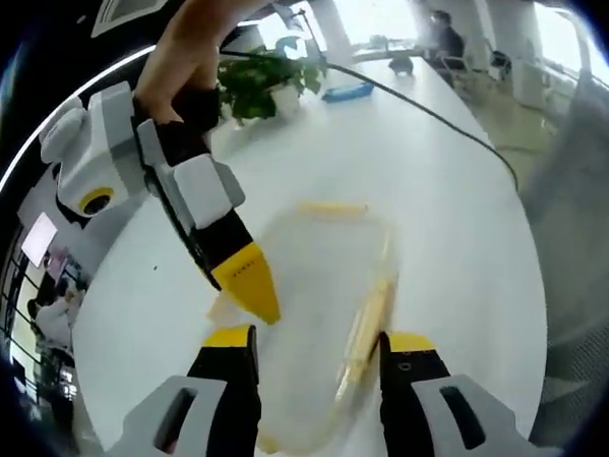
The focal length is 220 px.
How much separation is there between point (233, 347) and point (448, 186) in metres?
0.278

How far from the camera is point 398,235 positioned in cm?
21.1

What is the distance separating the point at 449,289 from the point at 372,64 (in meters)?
1.569

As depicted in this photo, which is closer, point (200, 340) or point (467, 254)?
point (467, 254)

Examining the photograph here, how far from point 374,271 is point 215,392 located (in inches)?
6.84

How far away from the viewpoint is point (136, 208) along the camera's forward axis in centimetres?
76.4

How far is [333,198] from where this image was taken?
0.939 ft

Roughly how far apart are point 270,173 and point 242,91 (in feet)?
1.080

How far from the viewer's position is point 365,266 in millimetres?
203

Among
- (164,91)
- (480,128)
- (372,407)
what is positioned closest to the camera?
(164,91)

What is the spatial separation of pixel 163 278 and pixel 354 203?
34.6 cm

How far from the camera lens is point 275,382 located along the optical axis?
155 millimetres

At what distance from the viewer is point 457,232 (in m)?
0.182

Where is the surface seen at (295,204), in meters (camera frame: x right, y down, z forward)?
(-0.013, -0.035, 0.311)

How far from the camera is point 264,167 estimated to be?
0.437 metres

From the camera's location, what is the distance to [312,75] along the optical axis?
1.920ft

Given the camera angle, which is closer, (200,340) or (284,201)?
(200,340)

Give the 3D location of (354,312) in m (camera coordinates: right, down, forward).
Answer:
(0.043, 0.074, 0.176)

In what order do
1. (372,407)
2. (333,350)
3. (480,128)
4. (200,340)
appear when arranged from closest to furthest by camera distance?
(372,407) → (333,350) → (200,340) → (480,128)

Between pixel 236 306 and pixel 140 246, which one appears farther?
pixel 140 246

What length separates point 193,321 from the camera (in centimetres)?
23.4

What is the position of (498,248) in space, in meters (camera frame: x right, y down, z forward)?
(0.191, 0.020, 0.147)

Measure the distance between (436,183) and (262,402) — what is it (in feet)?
1.021
